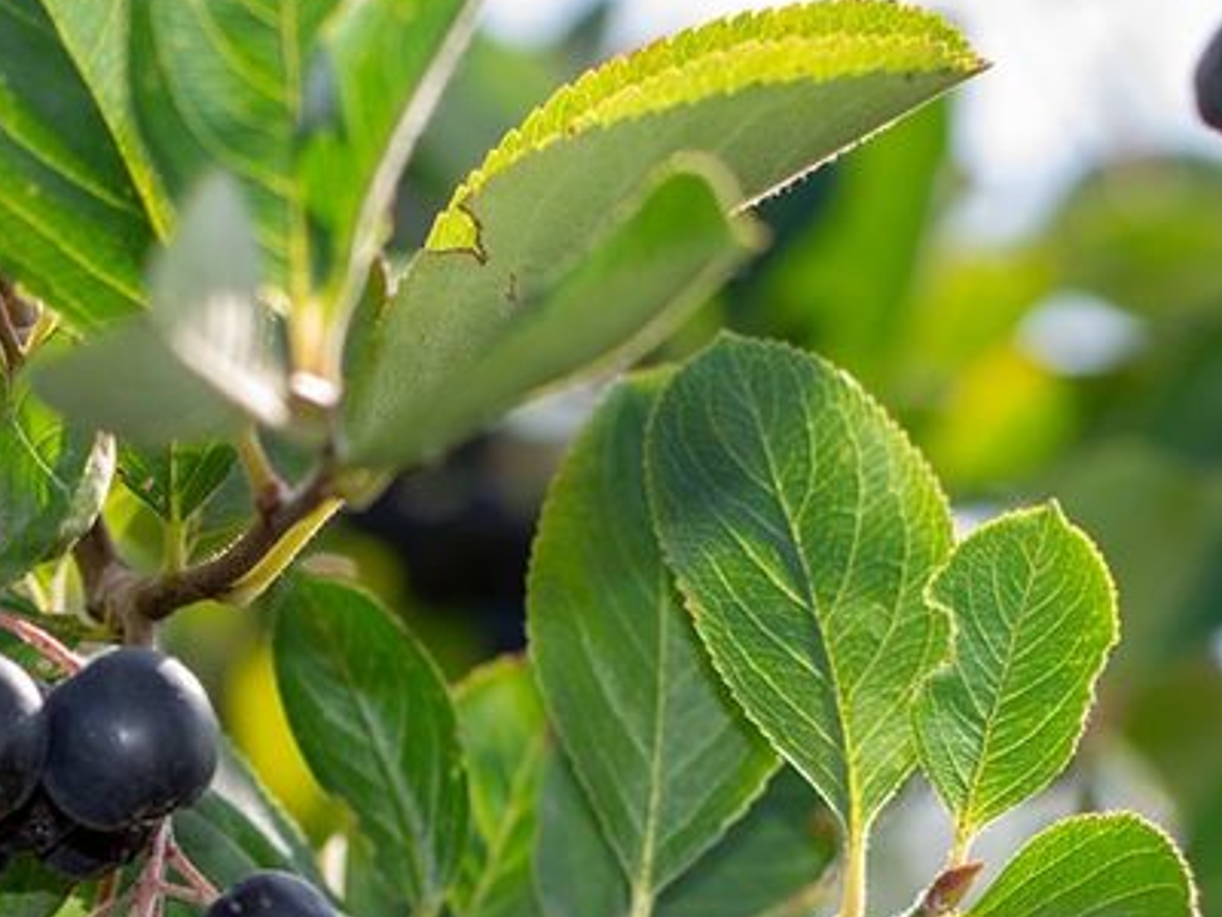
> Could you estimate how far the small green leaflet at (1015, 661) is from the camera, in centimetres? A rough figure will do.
Roughly 25 centimetres.
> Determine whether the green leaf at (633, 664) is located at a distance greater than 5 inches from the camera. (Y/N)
Y
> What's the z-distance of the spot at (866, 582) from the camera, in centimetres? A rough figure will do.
26 centimetres from the camera.
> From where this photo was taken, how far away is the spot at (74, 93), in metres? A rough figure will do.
Close to 0.24 metres.
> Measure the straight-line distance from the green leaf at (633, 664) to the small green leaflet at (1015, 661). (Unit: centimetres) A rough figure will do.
Around 3 centimetres.
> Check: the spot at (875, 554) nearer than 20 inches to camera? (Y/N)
Y
